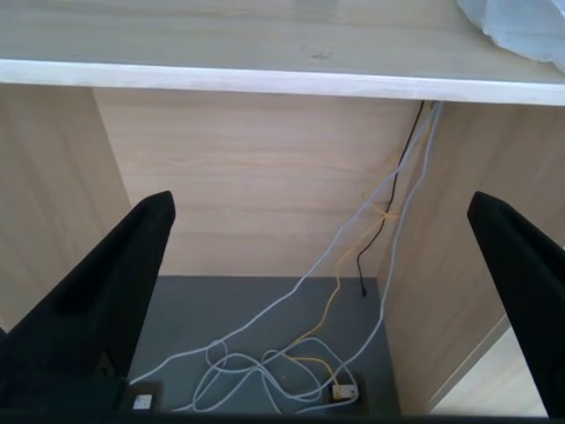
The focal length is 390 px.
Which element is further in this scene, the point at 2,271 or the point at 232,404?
the point at 232,404

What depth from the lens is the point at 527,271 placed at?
0.09 m

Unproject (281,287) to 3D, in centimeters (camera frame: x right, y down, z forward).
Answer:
(0.0, 23.9, 120.4)

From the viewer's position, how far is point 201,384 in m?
1.03

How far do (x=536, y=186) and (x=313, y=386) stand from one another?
0.78m

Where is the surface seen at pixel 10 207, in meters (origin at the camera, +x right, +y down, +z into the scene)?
(-0.410, -0.006, 0.595)

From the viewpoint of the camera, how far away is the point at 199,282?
1209 millimetres

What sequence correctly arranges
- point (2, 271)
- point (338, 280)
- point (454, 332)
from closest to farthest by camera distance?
1. point (2, 271)
2. point (454, 332)
3. point (338, 280)

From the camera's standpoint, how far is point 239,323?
1.13 metres

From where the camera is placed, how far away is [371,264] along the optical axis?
3.863ft

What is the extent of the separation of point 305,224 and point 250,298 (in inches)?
11.82

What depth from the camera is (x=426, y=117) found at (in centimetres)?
80.0

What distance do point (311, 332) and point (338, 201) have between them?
39.8cm

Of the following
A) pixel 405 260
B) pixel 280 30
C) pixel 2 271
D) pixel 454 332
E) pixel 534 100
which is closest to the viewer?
pixel 534 100

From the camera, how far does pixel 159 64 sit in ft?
0.93

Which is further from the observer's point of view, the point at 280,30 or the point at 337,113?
the point at 337,113

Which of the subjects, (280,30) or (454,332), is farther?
(454,332)

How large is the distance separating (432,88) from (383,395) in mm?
953

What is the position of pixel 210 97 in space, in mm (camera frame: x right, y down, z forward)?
(-147, -235, 804)

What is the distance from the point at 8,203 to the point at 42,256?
0.12m

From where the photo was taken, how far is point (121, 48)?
0.30 m

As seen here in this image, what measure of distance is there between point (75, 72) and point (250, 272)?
99.4 cm

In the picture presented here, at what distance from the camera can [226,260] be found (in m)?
1.18
